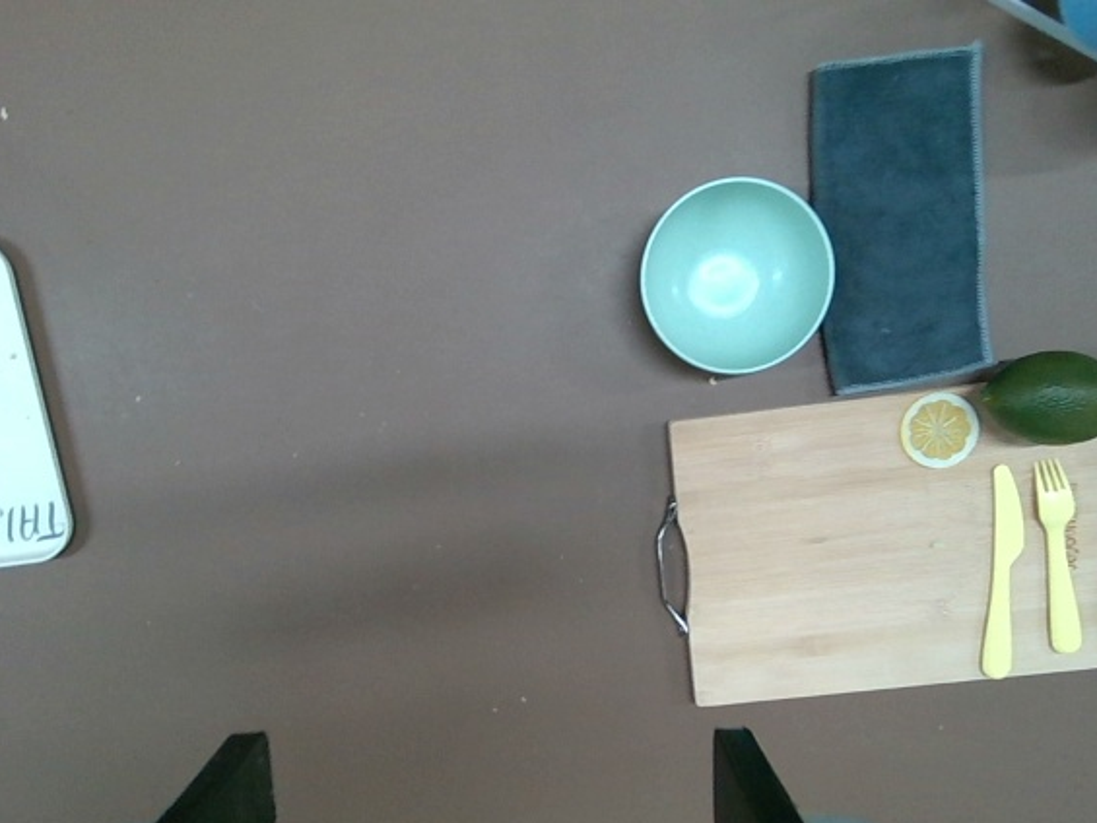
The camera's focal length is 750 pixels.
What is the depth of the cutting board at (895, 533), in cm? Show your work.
Physical size ≈ 23.6 cm
Edges: (882, 397), (910, 685)
Size in the image = √((910 − 882)² + (685 − 397)²) = 289 px
Depth = focal length × physical size ÷ size in the image = 750 × 23.6 ÷ 289 = 61.2 cm
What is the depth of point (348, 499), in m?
0.61
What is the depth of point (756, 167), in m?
0.56
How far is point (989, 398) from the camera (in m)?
0.54
